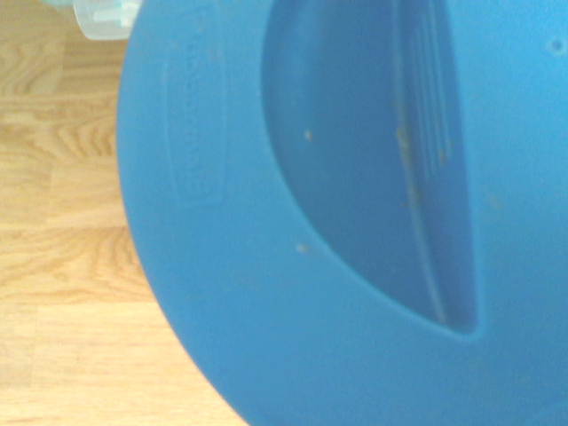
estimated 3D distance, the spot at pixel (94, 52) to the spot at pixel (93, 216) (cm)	12
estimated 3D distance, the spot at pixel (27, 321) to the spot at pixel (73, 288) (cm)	3
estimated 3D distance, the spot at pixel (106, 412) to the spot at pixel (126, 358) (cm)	3
